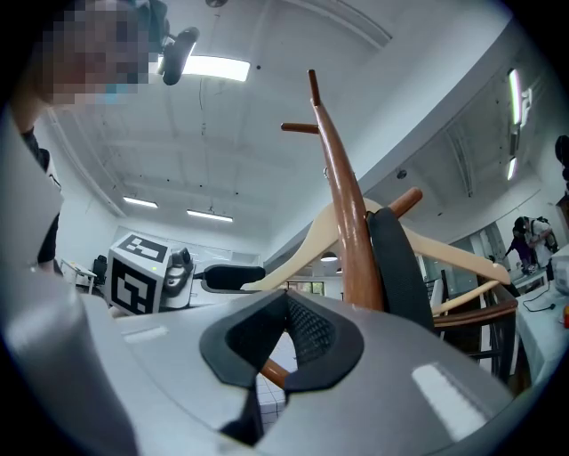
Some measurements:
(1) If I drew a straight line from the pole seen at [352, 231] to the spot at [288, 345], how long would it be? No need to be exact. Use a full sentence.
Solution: The distance of the pole seen at [352, 231] from the spot at [288, 345] is about 4 ft.
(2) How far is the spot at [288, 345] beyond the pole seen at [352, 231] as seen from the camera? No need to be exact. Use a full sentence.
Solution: The distance from the camera to the spot at [288, 345] minus the distance to the pole seen at [352, 231] comes out to 3 ft.
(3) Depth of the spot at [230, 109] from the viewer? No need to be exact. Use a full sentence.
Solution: Seen from the camera, the spot at [230, 109] lies at a depth of 6 ft.
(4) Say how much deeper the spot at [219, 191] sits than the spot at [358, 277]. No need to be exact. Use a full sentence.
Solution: How much farther the spot at [219, 191] is than the spot at [358, 277] from the camera: 11 ft.
